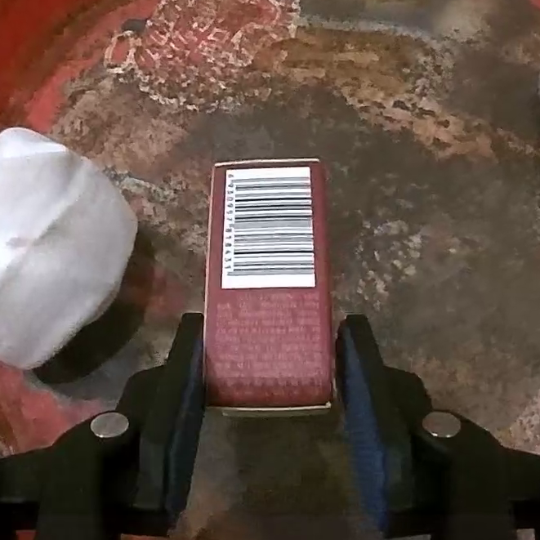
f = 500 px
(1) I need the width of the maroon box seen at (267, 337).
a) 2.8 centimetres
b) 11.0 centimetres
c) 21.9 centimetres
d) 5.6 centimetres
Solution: a
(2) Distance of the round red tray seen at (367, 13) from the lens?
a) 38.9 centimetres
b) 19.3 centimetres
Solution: b
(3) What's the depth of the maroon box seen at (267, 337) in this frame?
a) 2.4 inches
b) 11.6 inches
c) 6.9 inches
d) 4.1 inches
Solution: d
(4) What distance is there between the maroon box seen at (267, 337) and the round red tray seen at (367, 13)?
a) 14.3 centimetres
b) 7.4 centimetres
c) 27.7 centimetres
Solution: a
